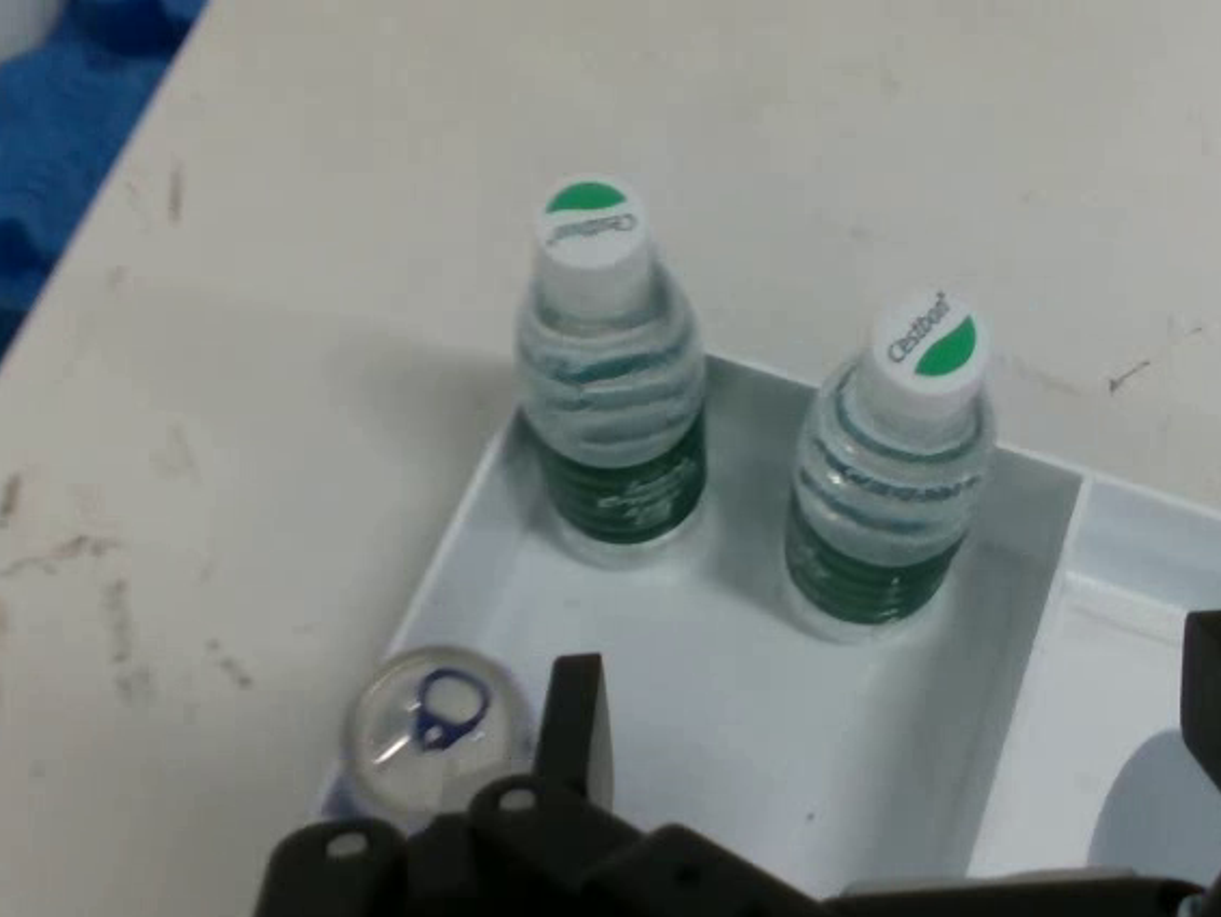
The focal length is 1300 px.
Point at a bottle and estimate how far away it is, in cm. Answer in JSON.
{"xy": [896, 441], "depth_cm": 35.3}
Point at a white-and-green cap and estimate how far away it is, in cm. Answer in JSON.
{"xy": [594, 257], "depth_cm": 34.1}
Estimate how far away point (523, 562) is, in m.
0.502
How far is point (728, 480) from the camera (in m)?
0.515
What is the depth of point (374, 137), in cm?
59.4
